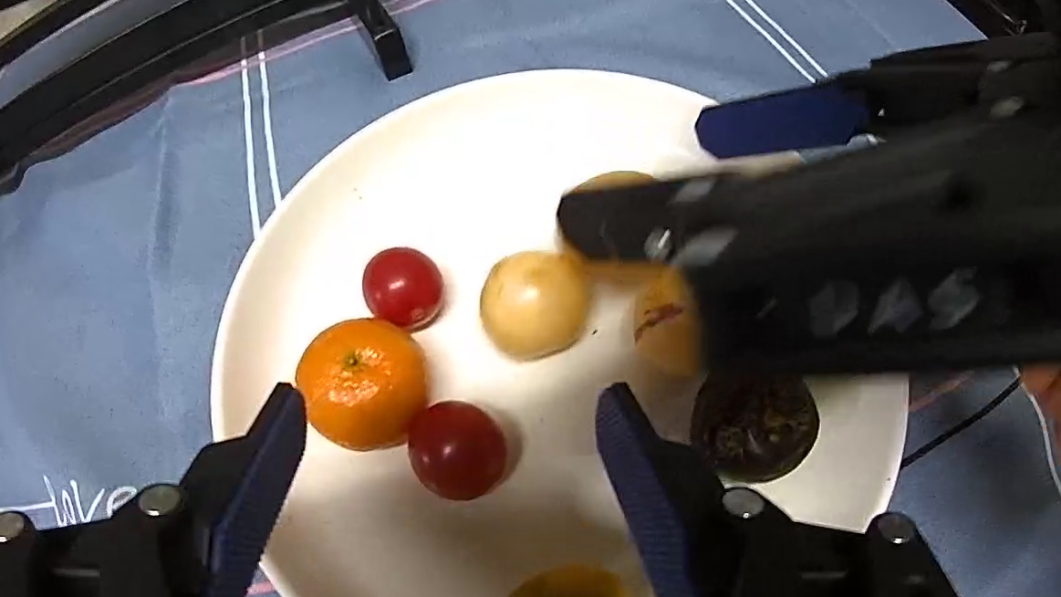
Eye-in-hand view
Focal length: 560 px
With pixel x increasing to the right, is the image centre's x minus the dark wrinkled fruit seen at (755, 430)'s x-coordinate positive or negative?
negative

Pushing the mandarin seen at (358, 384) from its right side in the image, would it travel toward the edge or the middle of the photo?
the edge

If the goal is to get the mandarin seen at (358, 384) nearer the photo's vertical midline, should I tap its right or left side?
left

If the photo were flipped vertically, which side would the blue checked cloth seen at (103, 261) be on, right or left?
left

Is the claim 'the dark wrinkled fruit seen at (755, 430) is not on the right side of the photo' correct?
no

